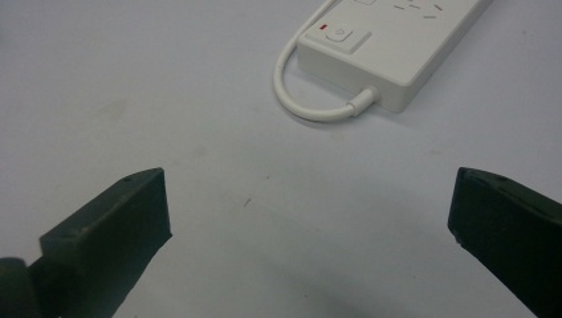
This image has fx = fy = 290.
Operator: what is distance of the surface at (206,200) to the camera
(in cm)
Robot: Somewhere near 16.9 centimetres.
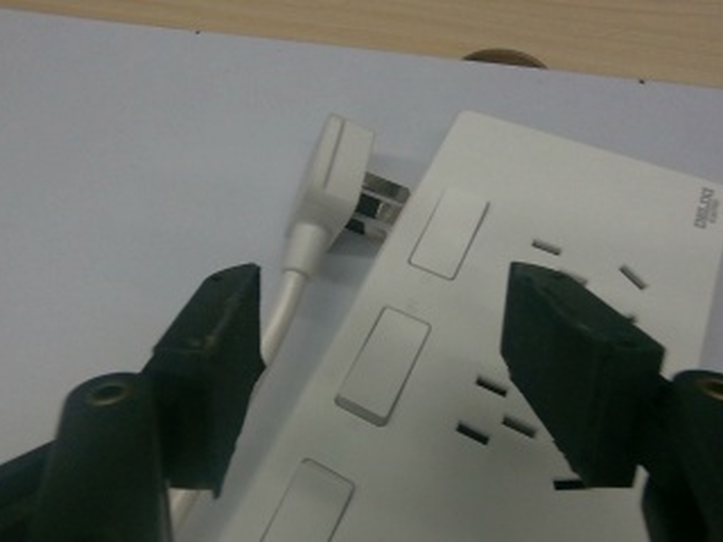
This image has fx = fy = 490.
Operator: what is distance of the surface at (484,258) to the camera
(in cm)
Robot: Somewhere near 13.9 centimetres.
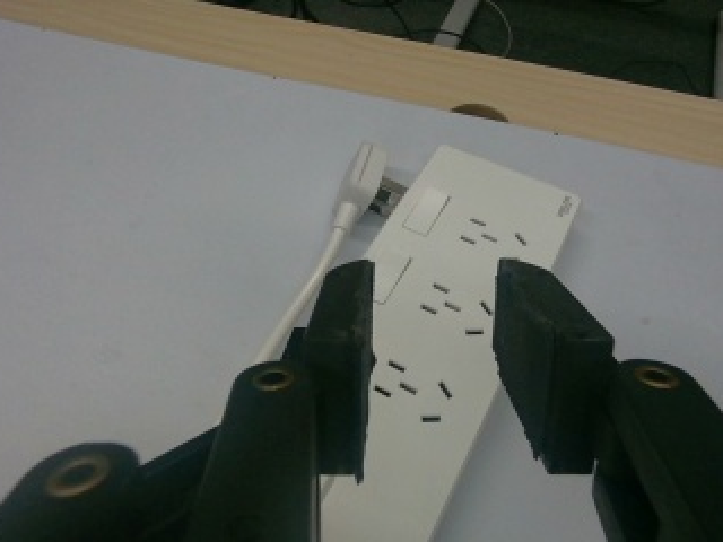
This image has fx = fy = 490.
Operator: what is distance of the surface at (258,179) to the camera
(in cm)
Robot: Somewhere near 30.7 centimetres.
